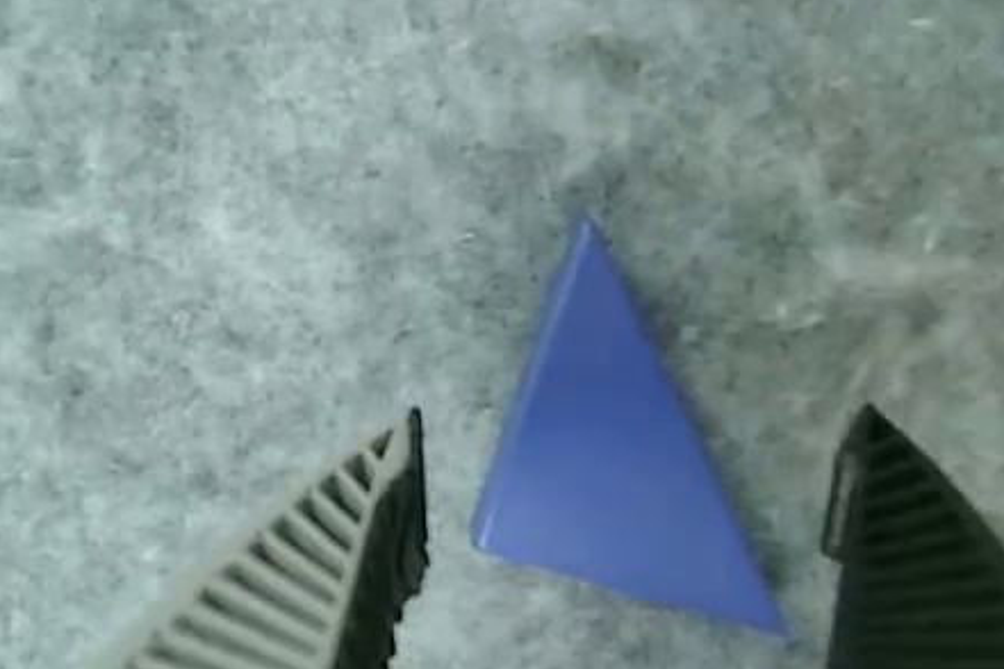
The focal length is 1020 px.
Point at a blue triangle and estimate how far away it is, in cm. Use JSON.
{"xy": [602, 490], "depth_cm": 14.2}
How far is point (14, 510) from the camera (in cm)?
14.9
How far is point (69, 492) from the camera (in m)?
0.148
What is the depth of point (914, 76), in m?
0.142
